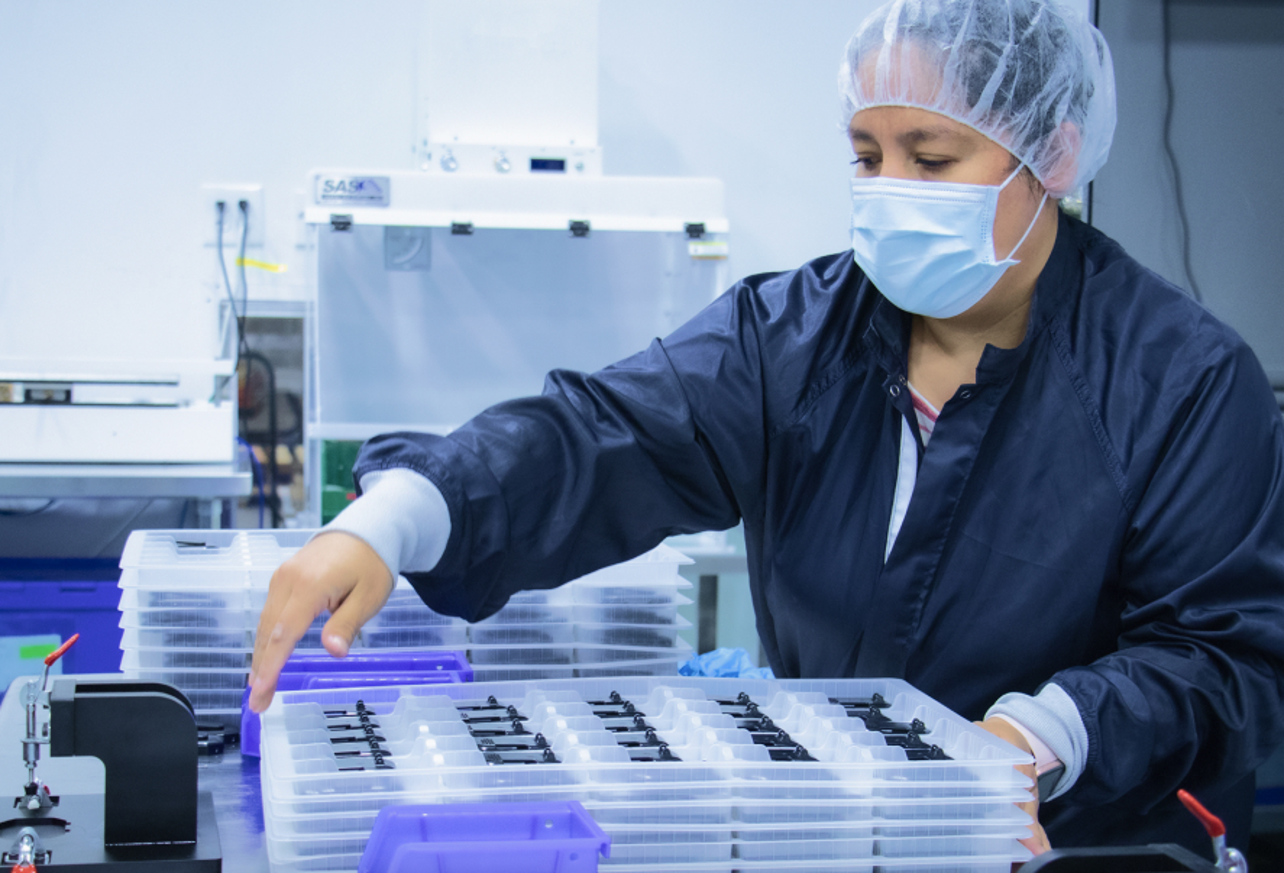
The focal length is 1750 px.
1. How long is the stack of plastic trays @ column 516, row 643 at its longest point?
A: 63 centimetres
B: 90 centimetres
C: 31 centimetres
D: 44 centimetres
D: 44 centimetres
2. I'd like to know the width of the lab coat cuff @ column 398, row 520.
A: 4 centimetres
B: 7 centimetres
B: 7 centimetres
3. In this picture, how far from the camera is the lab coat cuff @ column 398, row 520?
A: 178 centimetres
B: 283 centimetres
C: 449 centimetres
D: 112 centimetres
D: 112 centimetres
